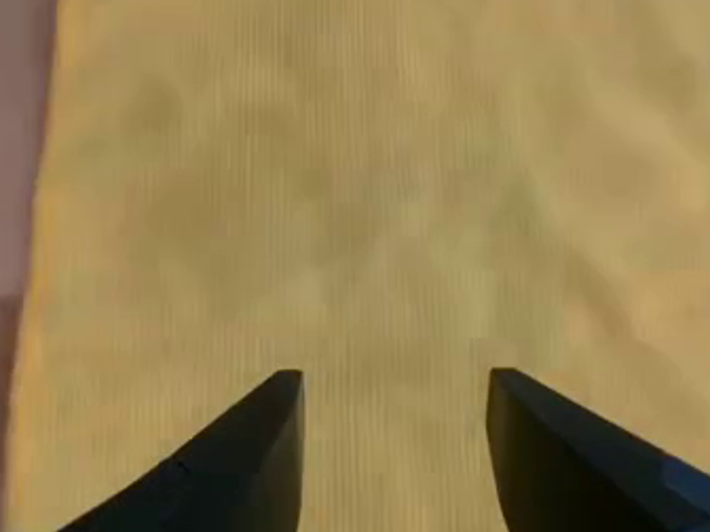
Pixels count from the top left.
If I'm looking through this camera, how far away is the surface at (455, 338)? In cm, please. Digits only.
20.5
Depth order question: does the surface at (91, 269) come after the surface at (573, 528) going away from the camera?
yes
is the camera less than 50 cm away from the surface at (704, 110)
yes
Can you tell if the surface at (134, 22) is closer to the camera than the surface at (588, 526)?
no
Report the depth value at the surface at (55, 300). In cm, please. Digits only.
20.2
